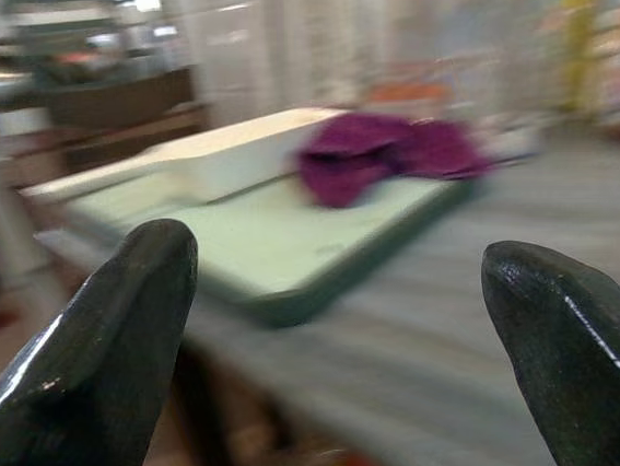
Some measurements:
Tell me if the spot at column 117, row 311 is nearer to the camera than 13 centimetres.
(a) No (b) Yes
b
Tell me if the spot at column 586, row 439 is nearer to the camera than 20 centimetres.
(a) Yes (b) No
a
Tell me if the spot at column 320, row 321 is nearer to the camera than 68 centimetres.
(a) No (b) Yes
b
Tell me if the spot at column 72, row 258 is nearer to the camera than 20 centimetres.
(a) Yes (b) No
b
